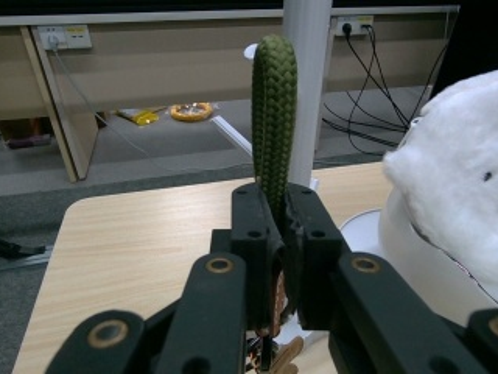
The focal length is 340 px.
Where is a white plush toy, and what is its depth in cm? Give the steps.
Position in the image: (478, 169)
Edge pixels: (479, 77), (479, 279)
Apparent size = 279 - 77 = 202 px
True size: about 13.0 cm
Distance = focal length * true size / apparent size = 340 * 13.0 / 202 = 21.9 cm
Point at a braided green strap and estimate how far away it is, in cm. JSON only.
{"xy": [270, 128], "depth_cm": 9.2}
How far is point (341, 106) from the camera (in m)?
2.13
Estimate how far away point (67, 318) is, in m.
0.27
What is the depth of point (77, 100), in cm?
137.2
